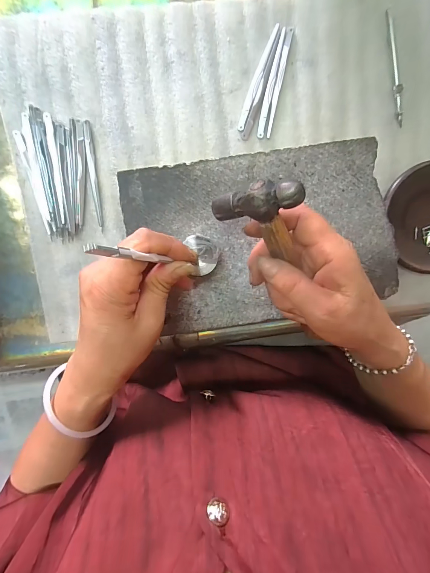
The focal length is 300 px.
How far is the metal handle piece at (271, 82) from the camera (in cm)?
29.9
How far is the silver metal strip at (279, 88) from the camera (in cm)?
29.9
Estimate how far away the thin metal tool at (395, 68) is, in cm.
29.8
